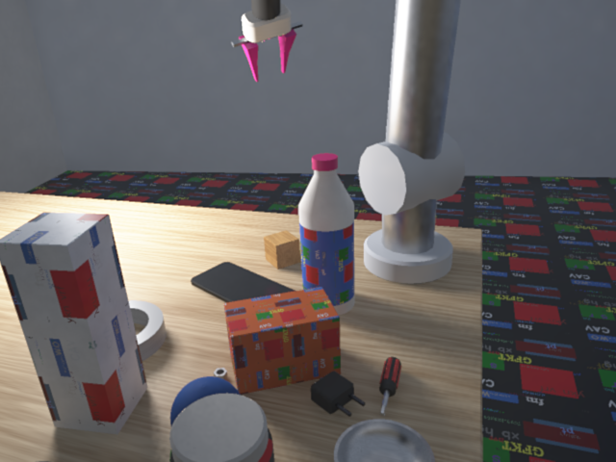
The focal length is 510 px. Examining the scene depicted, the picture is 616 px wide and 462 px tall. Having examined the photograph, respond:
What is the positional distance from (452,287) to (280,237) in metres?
0.26

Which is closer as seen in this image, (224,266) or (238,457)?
(238,457)

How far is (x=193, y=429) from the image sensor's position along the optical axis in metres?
0.33

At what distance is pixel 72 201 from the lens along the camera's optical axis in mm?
1075

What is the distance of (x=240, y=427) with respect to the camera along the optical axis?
0.33 metres

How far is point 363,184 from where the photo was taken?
71.5 cm

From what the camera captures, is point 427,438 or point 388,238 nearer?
point 427,438

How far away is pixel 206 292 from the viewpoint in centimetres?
70.7

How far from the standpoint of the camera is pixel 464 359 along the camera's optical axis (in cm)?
56.2

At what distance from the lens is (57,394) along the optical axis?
1.537 feet

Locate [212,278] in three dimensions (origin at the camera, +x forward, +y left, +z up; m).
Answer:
(0.729, 0.138, -0.069)

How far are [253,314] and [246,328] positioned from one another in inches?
1.00

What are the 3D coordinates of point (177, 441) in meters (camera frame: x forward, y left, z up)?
(0.317, 0.082, -0.133)

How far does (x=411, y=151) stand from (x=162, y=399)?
1.364 feet

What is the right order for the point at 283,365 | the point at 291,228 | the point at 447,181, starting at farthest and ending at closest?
the point at 291,228, the point at 447,181, the point at 283,365

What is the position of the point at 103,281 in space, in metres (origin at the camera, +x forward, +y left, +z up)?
(0.446, 0.182, -0.045)

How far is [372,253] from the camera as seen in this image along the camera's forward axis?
726 mm

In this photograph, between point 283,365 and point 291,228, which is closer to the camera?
point 283,365

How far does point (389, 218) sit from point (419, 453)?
0.34 meters

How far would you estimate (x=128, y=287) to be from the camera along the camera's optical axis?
2.403 ft

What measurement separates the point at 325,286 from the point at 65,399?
30.9 centimetres

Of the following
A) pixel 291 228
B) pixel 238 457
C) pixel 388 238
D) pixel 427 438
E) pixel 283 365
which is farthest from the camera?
pixel 291 228

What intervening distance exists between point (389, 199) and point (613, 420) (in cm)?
123.8
